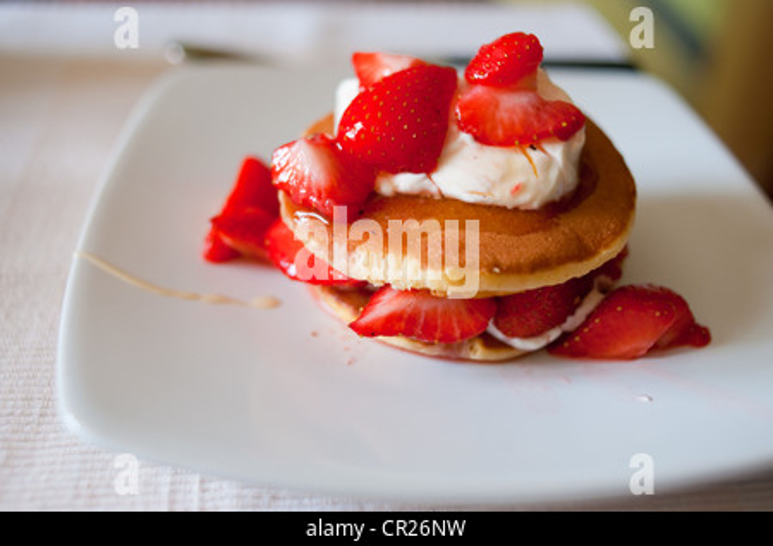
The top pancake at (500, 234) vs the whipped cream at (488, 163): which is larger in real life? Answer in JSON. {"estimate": "top pancake"}
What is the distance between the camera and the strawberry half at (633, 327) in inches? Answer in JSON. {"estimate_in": 14.4}
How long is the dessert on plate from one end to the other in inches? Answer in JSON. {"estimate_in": 5.6}
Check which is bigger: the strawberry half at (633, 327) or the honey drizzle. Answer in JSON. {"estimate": "honey drizzle"}
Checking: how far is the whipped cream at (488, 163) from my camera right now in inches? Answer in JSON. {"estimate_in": 14.1}
